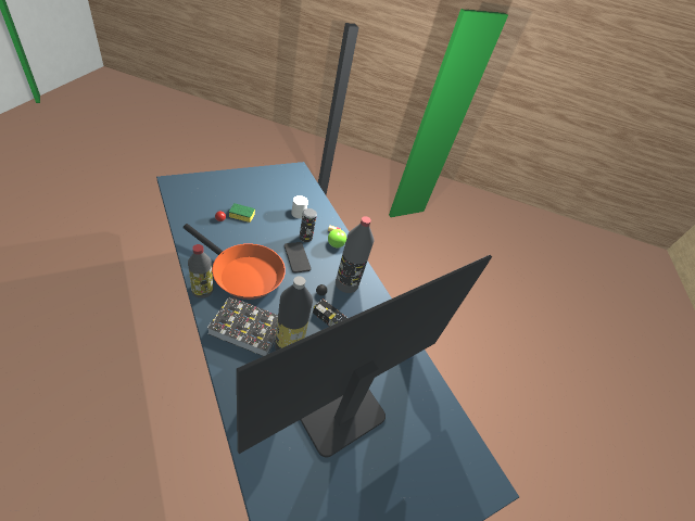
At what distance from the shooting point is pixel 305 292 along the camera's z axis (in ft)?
3.402

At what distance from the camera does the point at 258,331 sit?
120.6 cm

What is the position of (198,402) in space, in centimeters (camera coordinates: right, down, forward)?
(-73.7, 70.0, 196.8)

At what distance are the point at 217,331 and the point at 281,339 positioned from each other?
0.199m

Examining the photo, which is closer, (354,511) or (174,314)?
(354,511)

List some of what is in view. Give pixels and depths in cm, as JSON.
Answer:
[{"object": "bottle", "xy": [355, 256], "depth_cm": 128.7}, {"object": "phone", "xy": [297, 257], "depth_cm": 147.9}, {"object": "pan", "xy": [244, 268], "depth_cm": 140.2}, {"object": "monitor", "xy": [344, 366], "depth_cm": 85.4}]

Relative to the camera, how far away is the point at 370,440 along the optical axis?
108.5cm

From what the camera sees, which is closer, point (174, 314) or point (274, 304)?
point (274, 304)

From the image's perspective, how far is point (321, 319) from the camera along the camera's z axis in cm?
131.7

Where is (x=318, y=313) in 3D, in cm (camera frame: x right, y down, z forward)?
(-9.4, 17.3, 130.9)

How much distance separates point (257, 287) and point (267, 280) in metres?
0.044

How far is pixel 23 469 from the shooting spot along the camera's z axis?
5.410 ft

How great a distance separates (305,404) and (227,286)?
1.953ft

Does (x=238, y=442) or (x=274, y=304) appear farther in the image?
(x=274, y=304)

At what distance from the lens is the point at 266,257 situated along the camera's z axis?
1.440 meters

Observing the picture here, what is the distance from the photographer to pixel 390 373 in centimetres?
123.4

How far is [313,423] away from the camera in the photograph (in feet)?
3.526

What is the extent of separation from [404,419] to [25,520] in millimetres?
1563
